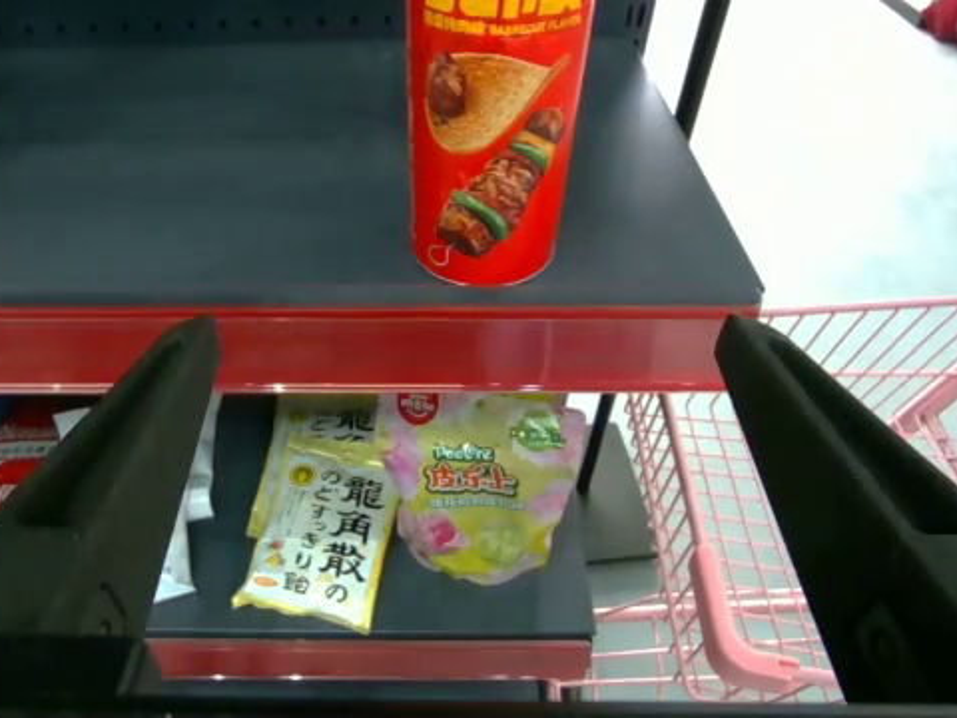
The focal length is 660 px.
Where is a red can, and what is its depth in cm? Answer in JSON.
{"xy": [499, 50], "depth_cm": 21.3}
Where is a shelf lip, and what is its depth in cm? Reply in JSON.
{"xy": [365, 659], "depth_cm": 60.2}
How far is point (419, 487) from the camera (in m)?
0.567
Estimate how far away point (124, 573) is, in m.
0.084
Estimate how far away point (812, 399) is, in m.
0.102
